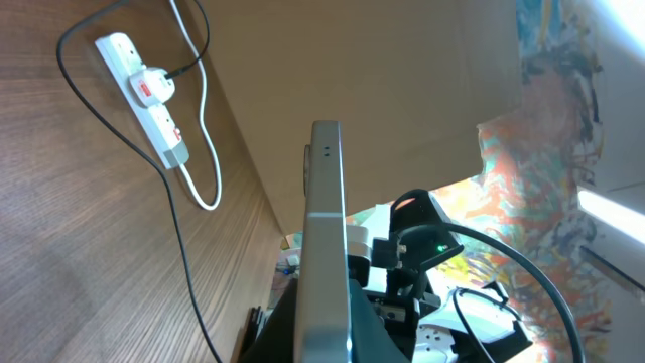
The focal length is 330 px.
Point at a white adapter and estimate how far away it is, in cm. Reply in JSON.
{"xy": [115, 45], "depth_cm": 44.0}
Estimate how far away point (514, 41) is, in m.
0.847
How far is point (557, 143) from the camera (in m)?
2.510
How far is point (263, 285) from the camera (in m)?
0.767
